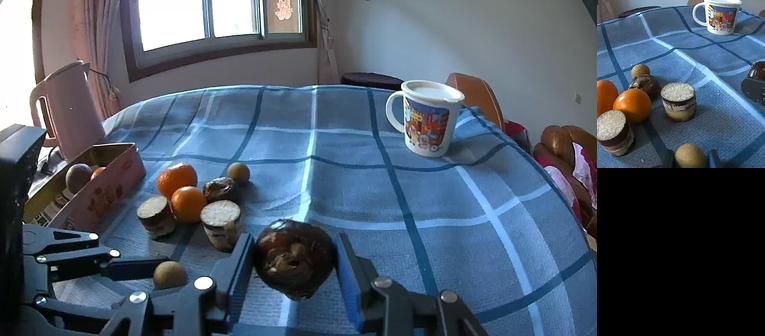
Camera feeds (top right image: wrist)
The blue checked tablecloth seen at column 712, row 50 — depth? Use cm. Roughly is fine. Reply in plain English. The blue checked tablecloth seen at column 712, row 50 sits 28 cm from the camera.
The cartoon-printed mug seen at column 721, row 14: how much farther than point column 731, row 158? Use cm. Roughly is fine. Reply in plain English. From the camera, the cartoon-printed mug seen at column 721, row 14 is more distant than point column 731, row 158 by 21 cm.
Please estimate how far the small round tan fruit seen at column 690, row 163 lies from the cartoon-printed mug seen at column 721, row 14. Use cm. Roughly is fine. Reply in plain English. Going straight from the small round tan fruit seen at column 690, row 163 to the cartoon-printed mug seen at column 721, row 14 covers 34 cm.
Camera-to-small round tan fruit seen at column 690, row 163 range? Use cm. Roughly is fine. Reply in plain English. The camera depth at the small round tan fruit seen at column 690, row 163 is 9 cm.
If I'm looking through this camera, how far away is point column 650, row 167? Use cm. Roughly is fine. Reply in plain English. The camera depth at point column 650, row 167 is 11 cm.
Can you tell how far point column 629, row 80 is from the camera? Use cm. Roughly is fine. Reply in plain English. The image puts point column 629, row 80 at a depth of 21 cm.
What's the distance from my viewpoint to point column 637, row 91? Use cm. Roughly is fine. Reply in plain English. From the viewpoint of this photo, point column 637, row 91 is 14 cm away.
